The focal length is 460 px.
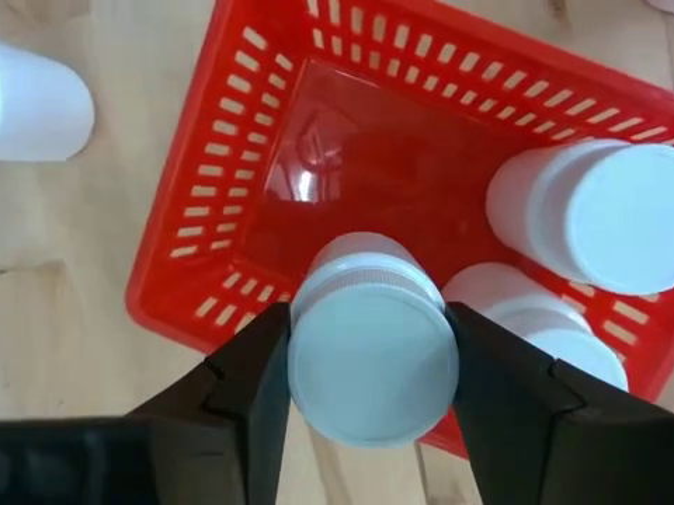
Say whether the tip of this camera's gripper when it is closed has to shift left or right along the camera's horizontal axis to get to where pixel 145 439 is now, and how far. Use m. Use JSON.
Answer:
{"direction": "left", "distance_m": 0.025}

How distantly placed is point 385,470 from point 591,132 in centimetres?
15.7

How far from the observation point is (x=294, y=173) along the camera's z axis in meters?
0.180

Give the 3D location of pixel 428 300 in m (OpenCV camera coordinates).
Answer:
(0.018, 0.010, 0.092)

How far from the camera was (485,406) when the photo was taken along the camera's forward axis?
0.272 ft

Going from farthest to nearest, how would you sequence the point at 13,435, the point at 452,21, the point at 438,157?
the point at 438,157 → the point at 452,21 → the point at 13,435

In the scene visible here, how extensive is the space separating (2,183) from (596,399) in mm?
226

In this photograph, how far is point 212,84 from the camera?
0.124 meters

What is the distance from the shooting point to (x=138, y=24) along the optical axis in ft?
0.581

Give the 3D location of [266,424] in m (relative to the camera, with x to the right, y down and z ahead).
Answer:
(-0.012, 0.029, 0.076)

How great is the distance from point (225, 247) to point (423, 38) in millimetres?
100

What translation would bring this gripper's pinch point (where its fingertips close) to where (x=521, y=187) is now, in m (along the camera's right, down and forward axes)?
(0.047, -0.038, 0.030)

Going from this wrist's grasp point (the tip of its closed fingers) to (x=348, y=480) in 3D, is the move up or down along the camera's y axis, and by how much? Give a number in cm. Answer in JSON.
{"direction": "down", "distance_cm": 8.4}

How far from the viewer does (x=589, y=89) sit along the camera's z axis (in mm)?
121

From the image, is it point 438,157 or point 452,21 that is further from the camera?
point 438,157

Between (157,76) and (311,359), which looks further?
(157,76)

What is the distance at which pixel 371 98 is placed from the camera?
17.3 centimetres

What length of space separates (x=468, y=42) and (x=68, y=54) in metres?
0.157

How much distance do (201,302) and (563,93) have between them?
12.7cm

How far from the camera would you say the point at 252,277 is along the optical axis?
18.3cm

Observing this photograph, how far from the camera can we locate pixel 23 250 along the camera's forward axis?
7.75 inches

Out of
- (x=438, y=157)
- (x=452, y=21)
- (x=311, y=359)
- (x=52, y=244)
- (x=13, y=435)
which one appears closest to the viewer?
(x=13, y=435)

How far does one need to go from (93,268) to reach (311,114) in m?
0.114

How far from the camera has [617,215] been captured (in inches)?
4.18

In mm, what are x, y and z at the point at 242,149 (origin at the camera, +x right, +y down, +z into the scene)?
(-32, -35, 155)

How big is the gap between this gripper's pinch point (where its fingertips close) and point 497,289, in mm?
58

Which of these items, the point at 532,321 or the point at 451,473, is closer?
the point at 532,321
